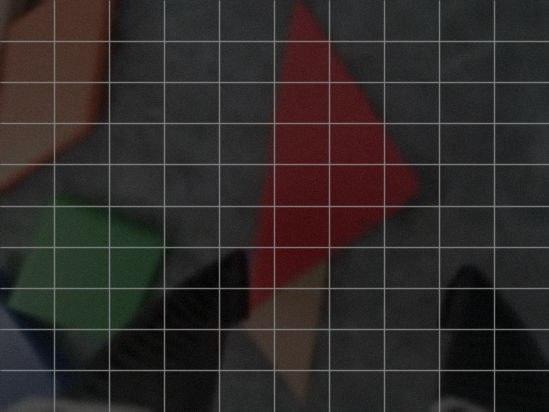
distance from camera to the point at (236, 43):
5.5 inches
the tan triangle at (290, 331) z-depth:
5.8 inches
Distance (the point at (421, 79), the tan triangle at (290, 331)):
3.6 inches
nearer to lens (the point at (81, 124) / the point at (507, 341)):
The point at (507, 341)
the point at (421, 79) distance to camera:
5.7 inches
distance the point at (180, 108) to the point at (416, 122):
3.0 inches
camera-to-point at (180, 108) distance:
5.6 inches
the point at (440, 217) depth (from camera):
6.0 inches
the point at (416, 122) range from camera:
5.8 inches
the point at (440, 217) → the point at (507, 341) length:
2.6 inches
